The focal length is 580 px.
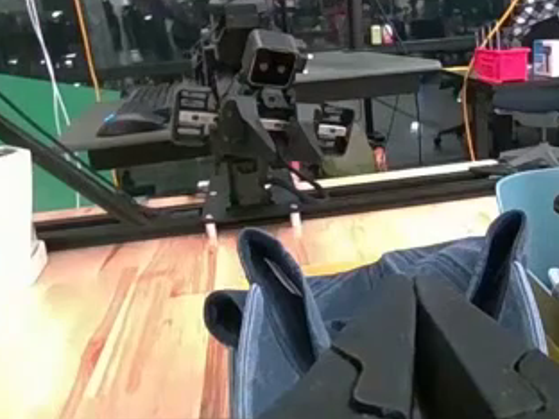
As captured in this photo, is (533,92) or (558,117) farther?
(558,117)

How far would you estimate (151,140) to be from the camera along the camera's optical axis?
111.3 cm

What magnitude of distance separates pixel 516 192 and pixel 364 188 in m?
0.393

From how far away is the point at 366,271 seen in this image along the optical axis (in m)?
0.414

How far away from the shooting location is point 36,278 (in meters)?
0.692

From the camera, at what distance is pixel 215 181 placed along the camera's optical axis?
2.657ft

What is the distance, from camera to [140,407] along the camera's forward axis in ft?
1.425

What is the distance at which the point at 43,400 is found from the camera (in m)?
0.460

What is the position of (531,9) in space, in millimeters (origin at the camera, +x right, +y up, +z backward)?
(1497, 1191, -3245)

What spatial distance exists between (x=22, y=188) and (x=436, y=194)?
1.653 ft

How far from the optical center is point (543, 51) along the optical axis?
7.727 feet

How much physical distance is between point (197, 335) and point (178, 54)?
3.114 metres

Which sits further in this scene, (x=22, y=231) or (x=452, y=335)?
(x=22, y=231)

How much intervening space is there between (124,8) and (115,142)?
8.232 feet

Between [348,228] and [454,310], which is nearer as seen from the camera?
[454,310]

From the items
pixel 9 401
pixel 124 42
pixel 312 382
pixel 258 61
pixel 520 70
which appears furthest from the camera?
pixel 124 42

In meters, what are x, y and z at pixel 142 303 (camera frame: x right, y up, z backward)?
(-0.132, -0.092, -0.599)

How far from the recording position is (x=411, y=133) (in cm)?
339.9

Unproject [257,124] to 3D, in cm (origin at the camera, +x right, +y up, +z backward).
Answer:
(-1.9, 8.2, -56.4)

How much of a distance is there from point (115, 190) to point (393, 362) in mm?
754

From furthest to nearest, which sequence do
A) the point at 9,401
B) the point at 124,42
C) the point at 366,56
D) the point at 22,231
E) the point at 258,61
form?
the point at 124,42, the point at 366,56, the point at 22,231, the point at 258,61, the point at 9,401

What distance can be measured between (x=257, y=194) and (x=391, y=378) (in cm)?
70.3

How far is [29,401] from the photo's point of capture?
0.460 m
